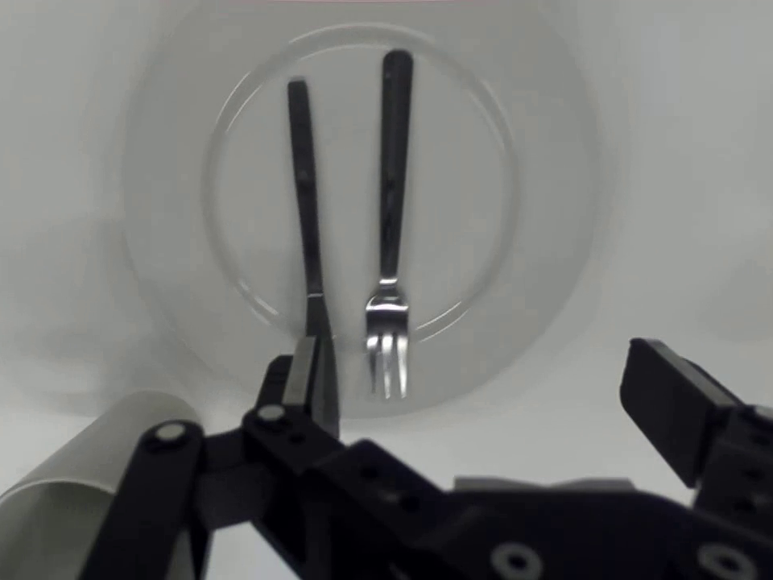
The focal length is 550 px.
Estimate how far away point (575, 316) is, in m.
0.35
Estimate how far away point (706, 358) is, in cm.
35.7
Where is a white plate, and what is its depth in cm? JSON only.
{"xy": [504, 174], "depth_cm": 31.0}
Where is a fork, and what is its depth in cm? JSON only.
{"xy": [386, 304], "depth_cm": 32.9}
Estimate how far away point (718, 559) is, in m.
0.07
